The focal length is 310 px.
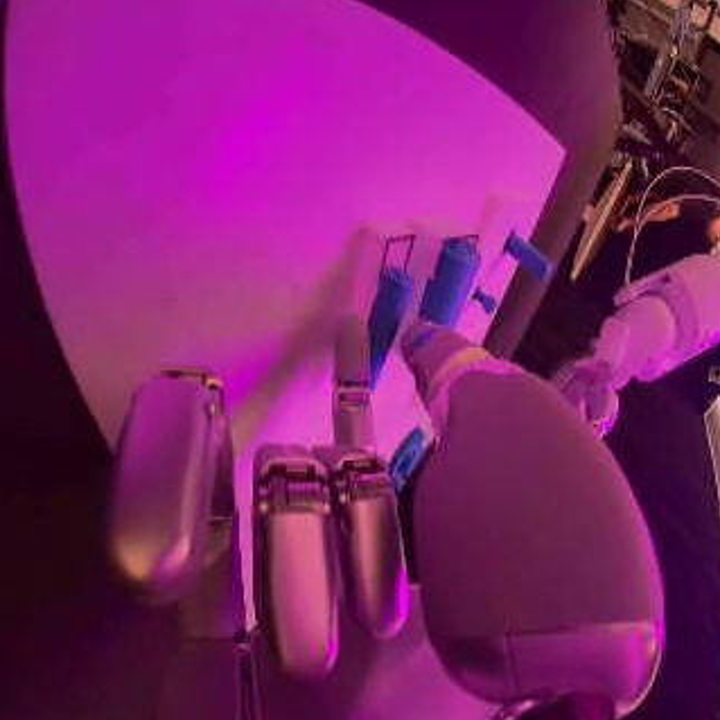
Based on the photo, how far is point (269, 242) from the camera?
0.10 meters

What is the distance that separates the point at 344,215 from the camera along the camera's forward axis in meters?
0.12

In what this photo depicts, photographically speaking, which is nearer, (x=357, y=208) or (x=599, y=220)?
(x=357, y=208)

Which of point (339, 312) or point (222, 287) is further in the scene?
point (339, 312)

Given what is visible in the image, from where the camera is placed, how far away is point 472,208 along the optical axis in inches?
7.14

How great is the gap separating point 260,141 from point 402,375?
0.18 metres

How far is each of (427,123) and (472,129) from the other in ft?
0.13

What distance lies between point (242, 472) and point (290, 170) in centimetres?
11.1

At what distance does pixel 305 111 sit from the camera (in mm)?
84

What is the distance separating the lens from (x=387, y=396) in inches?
8.98

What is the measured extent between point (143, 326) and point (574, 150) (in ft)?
1.37

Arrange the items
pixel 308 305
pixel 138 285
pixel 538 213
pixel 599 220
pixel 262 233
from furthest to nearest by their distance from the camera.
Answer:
pixel 599 220 > pixel 538 213 > pixel 308 305 > pixel 262 233 > pixel 138 285

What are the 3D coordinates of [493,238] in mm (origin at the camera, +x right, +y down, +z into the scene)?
(101, -79, 218)

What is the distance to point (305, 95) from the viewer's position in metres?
0.08

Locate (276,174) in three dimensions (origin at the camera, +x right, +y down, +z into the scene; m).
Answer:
(-0.027, -0.047, 0.090)

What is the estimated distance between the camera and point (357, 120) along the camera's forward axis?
0.322 ft

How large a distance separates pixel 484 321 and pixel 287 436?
0.26 metres

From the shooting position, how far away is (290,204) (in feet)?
0.32

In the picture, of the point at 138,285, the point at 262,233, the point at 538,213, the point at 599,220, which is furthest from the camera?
the point at 599,220

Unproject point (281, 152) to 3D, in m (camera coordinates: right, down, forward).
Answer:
(-0.025, -0.051, 0.086)

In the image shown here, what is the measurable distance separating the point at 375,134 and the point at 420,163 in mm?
33

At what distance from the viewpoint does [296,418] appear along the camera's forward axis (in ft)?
0.52
